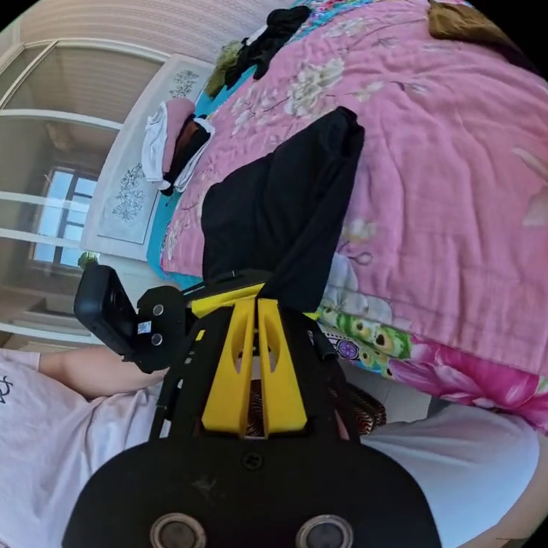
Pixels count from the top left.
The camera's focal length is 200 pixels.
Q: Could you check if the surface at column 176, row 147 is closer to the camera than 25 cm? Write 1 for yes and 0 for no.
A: 0
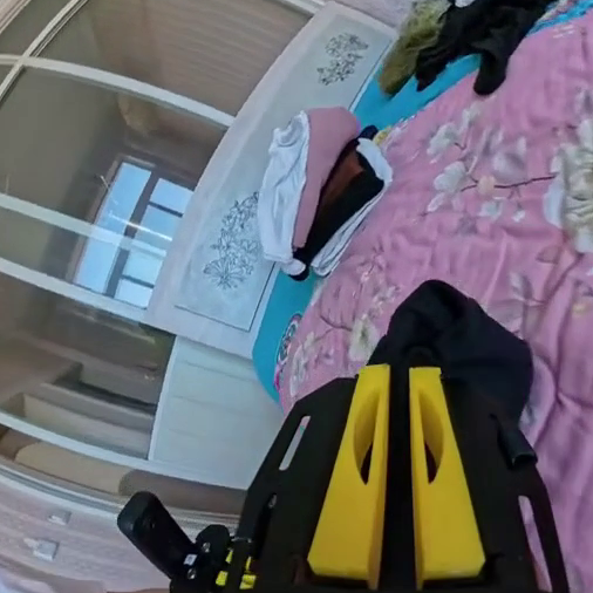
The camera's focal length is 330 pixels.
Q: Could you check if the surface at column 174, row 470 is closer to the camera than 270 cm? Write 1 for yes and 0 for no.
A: 1
